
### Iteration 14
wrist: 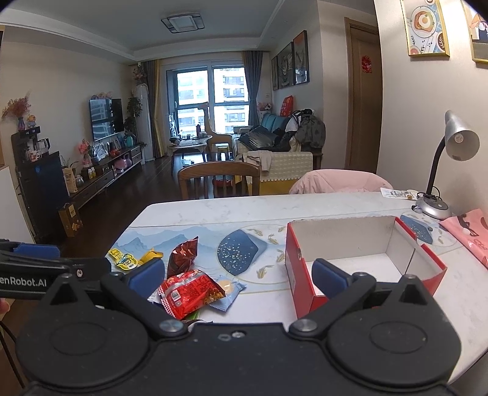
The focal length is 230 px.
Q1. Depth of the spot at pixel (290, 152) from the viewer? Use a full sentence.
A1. The distance from the camera to the spot at pixel (290, 152) is 2.171 meters.

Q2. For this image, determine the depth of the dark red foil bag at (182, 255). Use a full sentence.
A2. Looking through the camera, the dark red foil bag at (182, 255) is about 0.447 meters away.

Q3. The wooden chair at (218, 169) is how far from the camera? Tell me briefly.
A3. The depth of the wooden chair at (218, 169) is 1.224 meters.


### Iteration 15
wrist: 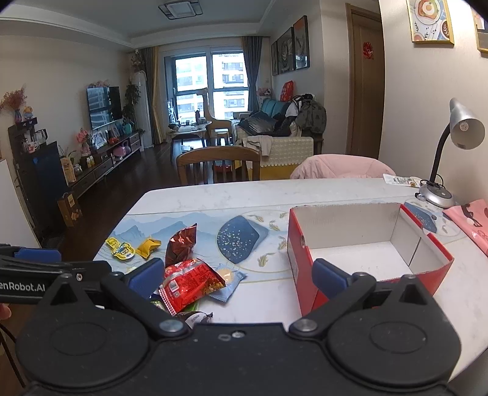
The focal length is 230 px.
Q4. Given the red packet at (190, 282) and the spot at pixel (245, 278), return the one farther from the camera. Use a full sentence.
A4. Between the spot at pixel (245, 278) and the red packet at (190, 282), the one that lies farther from the camera is the spot at pixel (245, 278).


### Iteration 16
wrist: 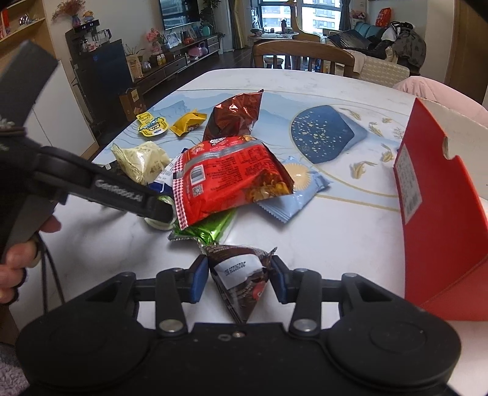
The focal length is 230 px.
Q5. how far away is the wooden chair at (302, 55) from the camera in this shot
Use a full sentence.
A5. The distance between the camera and the wooden chair at (302, 55) comes out to 0.811 meters.


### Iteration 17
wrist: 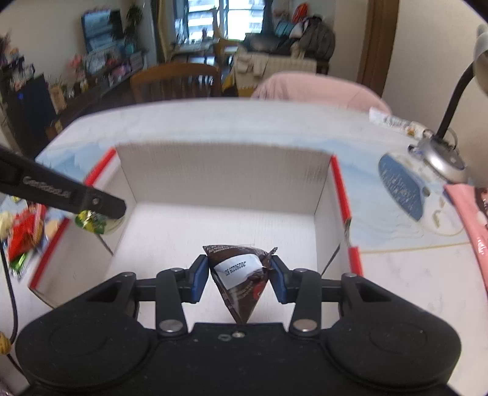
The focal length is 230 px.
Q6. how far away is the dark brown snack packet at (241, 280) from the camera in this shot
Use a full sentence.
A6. The camera sees the dark brown snack packet at (241, 280) at a depth of 0.116 meters.

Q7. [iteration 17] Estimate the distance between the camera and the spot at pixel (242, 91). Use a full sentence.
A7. The camera sees the spot at pixel (242, 91) at a depth of 1.789 meters.

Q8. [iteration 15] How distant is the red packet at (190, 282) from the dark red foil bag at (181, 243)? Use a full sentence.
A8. Going straight from the dark red foil bag at (181, 243) to the red packet at (190, 282) covers 0.094 meters.

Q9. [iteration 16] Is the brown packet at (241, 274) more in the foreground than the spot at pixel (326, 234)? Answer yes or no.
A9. Yes.

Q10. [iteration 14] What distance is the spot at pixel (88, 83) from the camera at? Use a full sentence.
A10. From where the picture was taken, the spot at pixel (88, 83) is about 2.603 meters away.

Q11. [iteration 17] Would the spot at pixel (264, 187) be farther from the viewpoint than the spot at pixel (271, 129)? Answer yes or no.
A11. No.

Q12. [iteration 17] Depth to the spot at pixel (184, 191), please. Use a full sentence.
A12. Relative to the camera, the spot at pixel (184, 191) sits at a depth of 0.311 meters.

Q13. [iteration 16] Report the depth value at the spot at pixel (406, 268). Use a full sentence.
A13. The scene depth at the spot at pixel (406, 268) is 0.167 meters.

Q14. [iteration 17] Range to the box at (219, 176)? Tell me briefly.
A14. The box at (219, 176) sits 0.287 meters from the camera.

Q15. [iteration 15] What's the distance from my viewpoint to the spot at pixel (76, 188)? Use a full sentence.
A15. The distance between the lens and the spot at pixel (76, 188) is 2.131 meters.

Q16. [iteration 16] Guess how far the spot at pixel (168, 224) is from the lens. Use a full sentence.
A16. From where the picture was taken, the spot at pixel (168, 224) is about 0.215 meters away.

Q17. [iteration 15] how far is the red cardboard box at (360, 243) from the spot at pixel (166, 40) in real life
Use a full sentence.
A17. As the crow flies, the spot at pixel (166, 40) to the red cardboard box at (360, 243) is 4.754 meters.

